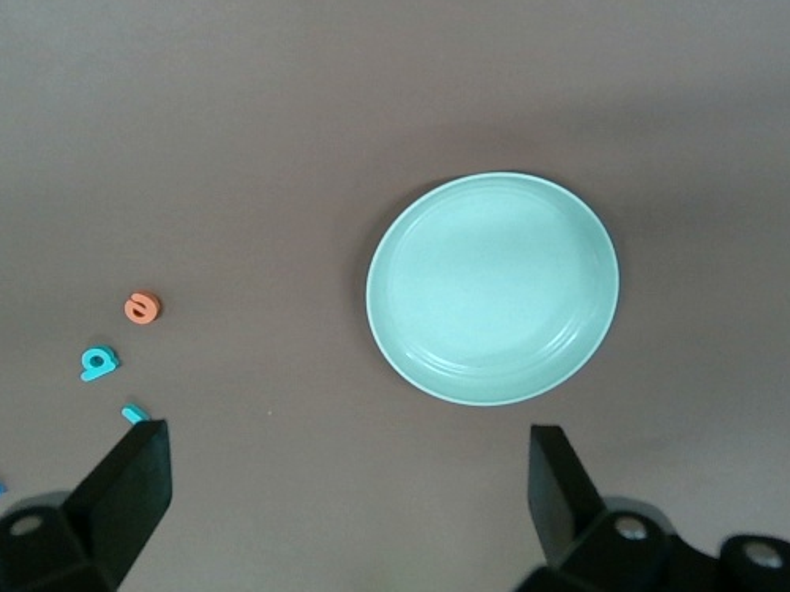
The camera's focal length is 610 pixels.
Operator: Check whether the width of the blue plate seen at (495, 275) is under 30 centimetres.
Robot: Yes.
